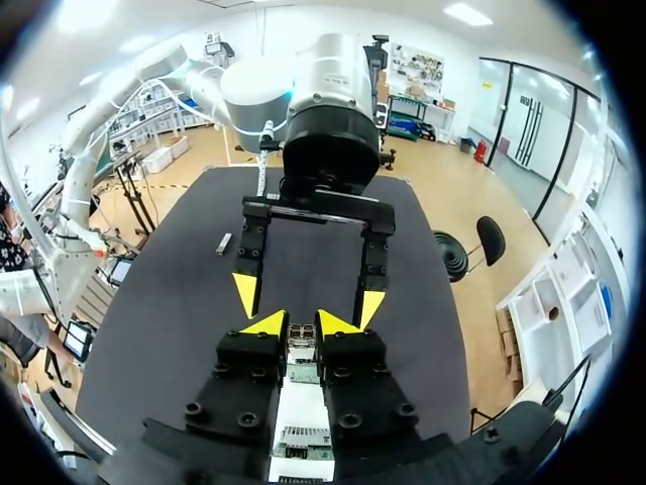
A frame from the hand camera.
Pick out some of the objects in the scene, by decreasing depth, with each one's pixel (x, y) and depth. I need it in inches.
- trash bin: [466, 144]; 119.3 in
- cardboard box: [412, 91]; 113.1 in
- red fire extinguisher: [481, 149]; 108.7 in
- white storage box: [179, 148]; 103.8 in
- cardboard box: [383, 89]; 92.3 in
- white storage box: [159, 159]; 91.6 in
- black swivel chair: [454, 256]; 35.7 in

